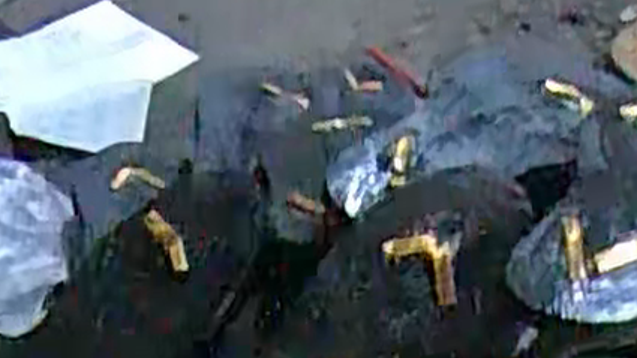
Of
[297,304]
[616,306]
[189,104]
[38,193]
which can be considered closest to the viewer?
[616,306]

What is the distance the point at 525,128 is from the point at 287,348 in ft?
0.603

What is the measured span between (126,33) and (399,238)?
51.4 cm

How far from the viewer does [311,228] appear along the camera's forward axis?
0.572 meters

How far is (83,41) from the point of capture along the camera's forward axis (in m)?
0.975

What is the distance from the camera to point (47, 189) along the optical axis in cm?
80.2

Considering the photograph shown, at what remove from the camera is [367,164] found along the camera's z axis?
1.879 feet

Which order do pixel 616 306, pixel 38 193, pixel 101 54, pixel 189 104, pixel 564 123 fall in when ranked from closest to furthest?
1. pixel 616 306
2. pixel 564 123
3. pixel 38 193
4. pixel 189 104
5. pixel 101 54

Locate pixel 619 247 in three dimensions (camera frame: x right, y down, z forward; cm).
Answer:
(13.2, 3.0, 49.7)

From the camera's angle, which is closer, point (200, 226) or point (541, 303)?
point (541, 303)

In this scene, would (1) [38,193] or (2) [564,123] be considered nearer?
(2) [564,123]

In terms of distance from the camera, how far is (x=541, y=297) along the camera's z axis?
495 millimetres

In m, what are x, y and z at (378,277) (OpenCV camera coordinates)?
(0.028, 0.047, 0.541)

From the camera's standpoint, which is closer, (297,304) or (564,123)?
(297,304)

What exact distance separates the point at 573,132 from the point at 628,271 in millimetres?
157

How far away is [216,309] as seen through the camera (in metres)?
0.587

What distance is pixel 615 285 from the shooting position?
1.589 feet

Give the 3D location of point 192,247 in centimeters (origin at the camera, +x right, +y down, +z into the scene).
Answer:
(-6.5, 3.6, 59.9)

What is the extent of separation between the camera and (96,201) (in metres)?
0.798

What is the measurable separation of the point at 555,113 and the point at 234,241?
0.196 meters

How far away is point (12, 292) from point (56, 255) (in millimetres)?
35

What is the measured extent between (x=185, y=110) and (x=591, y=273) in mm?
472

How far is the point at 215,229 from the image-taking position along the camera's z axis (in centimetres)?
60.8
